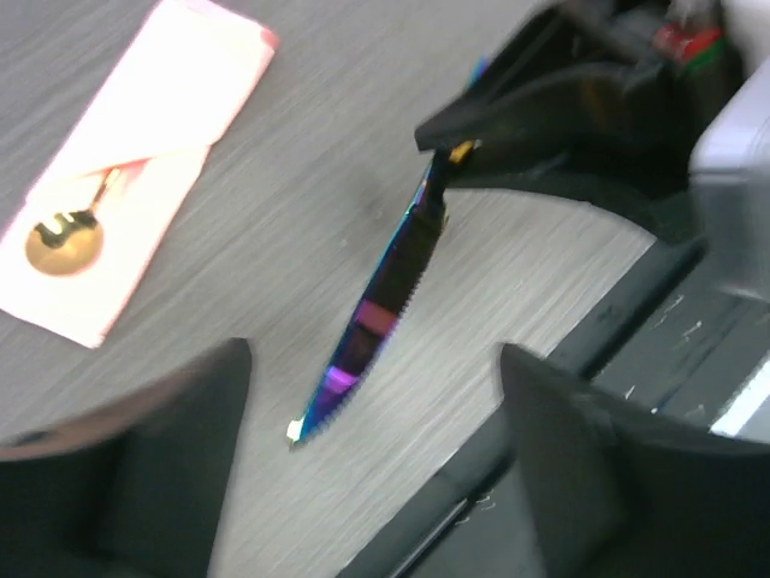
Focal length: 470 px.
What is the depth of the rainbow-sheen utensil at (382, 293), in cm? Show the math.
Physical size ≈ 1.8 cm
Opposite edges: (367, 285), (406, 306)
Size in pixels = √((406 - 367)² + (306 - 285)²) = 44 px
Depth = focal length · physical size / size in pixels = 470 · 1.8 / 44 = 19.2 cm
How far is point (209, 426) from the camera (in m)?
0.113
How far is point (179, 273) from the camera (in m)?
0.330
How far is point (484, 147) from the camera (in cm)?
21.1
